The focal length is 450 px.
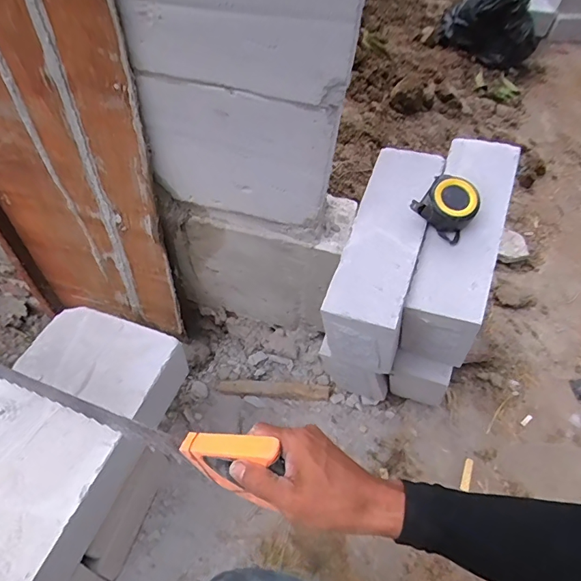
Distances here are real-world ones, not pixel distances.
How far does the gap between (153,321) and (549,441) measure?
0.770 m

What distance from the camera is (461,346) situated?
63.6 cm

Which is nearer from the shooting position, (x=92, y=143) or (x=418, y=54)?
(x=92, y=143)

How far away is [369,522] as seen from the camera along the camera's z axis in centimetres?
36.7

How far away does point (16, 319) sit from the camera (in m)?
0.987

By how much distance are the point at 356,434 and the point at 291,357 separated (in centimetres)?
19.5

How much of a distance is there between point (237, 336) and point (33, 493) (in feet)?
1.569

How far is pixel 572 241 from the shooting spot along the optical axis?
42.36 inches

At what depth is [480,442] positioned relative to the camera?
2.704ft

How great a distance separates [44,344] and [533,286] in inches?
38.58

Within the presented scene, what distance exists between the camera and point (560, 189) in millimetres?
1195

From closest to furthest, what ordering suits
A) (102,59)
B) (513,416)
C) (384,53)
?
(102,59) → (513,416) → (384,53)

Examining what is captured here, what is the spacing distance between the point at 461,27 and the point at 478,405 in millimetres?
1121

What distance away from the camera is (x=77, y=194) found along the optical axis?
2.104 ft

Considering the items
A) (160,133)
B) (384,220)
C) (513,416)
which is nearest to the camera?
(160,133)

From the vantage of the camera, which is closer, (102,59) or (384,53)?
(102,59)

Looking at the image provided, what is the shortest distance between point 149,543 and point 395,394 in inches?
19.87

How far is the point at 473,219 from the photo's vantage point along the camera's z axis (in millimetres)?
589

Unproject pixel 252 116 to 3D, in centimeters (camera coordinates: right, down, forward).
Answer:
(-4.4, -19.8, 50.7)

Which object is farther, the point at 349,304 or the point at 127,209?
the point at 127,209

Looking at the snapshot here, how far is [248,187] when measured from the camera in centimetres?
59.8

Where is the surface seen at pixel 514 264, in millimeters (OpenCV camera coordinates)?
(517, -60, 1036)

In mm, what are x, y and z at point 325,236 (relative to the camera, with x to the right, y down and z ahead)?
(51, -79, 659)
